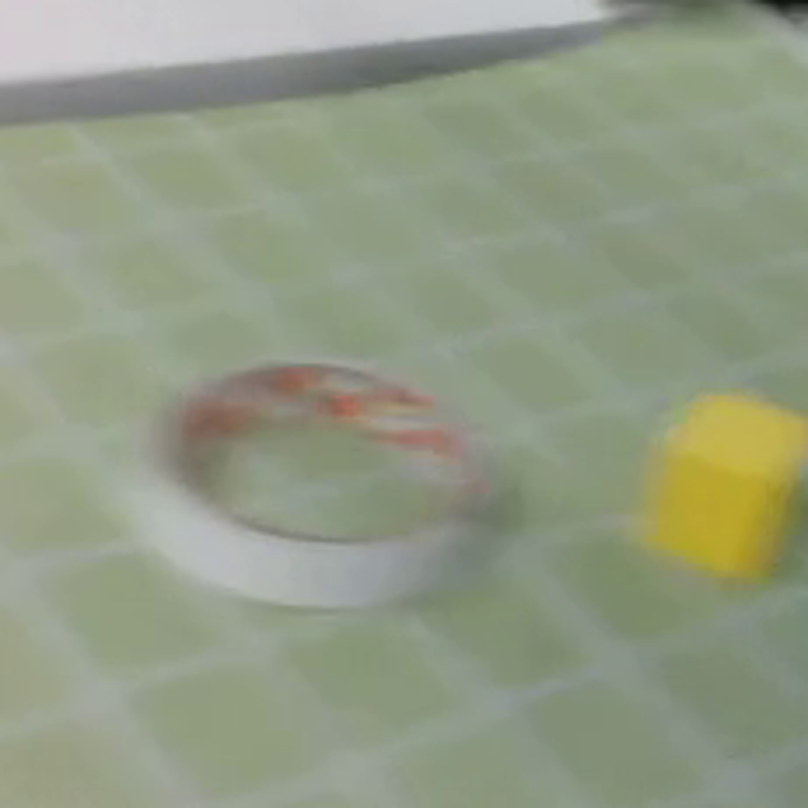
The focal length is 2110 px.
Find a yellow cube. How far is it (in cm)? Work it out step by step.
Location: (732, 463)
Opposite edges: (694, 561), (756, 401)
Apparent span = √((756 - 694)² + (561 - 401)²) = 172 px
Physical span ≈ 4.9 cm
Distance = focal length × physical span / apparent span = 2110 × 4.9 / 172 = 60.1 cm
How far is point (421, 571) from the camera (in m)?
0.565
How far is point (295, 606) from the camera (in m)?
0.550
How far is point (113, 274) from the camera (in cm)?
66.8
